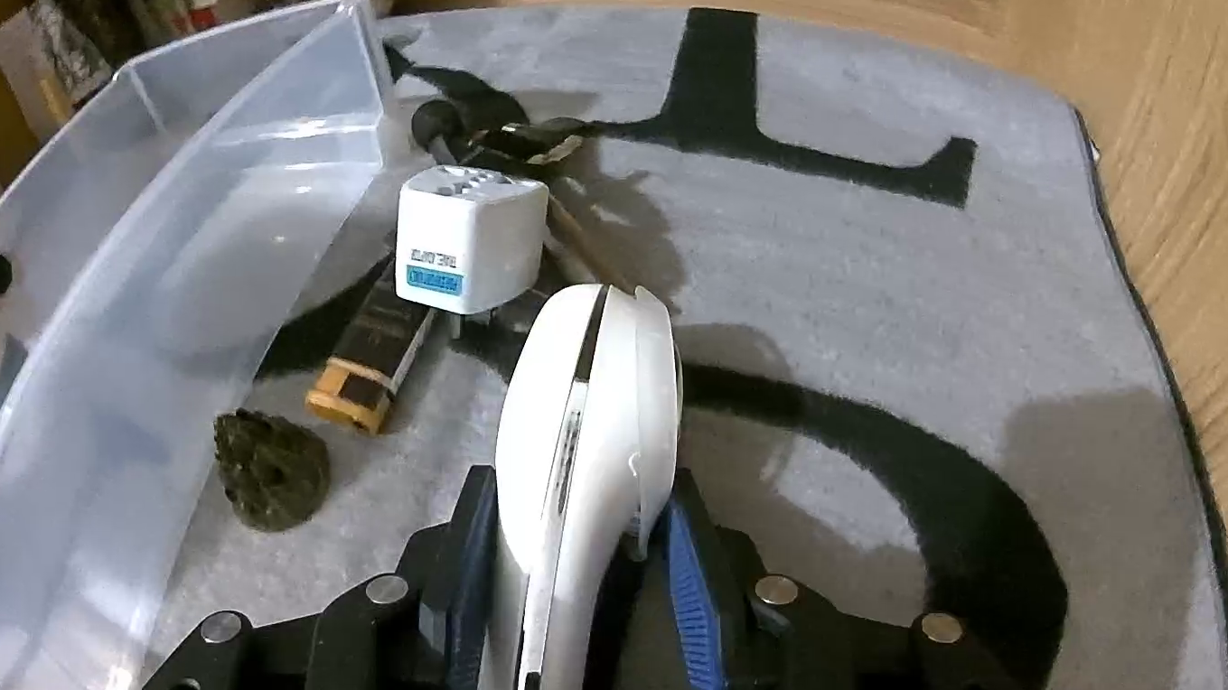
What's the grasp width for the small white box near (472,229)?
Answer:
3.8 cm or so.
